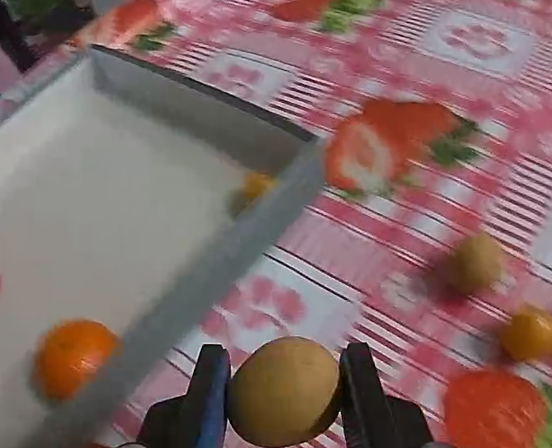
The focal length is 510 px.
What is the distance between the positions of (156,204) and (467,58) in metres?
0.22

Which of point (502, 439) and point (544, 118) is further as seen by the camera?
point (544, 118)

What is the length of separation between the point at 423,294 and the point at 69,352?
15.2 cm

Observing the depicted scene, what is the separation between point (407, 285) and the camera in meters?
0.22

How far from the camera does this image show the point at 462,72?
0.30 meters

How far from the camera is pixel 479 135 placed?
264 millimetres

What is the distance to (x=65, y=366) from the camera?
0.18 meters

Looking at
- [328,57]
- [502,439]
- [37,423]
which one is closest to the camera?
[502,439]

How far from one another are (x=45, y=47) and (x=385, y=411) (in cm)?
159.3

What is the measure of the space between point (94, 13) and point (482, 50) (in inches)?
55.90

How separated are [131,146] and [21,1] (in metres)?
1.29

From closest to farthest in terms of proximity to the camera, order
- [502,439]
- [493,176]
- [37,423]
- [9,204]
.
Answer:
[502,439] → [37,423] → [493,176] → [9,204]

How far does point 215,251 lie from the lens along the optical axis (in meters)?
0.21

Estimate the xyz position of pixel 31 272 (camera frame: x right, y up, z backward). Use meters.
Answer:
(-0.138, -0.027, -0.261)

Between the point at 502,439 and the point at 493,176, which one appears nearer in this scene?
the point at 502,439

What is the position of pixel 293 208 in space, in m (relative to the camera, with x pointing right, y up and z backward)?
(0.008, 0.007, -0.240)

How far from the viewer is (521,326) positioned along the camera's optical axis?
0.18m

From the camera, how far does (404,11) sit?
1.171 feet

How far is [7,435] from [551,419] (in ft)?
0.79

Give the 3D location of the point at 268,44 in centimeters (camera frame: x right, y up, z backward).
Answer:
(-0.5, 13.3, -35.9)

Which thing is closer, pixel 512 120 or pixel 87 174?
pixel 512 120

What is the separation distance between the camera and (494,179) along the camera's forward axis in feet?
0.80

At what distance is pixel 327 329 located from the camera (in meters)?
0.21
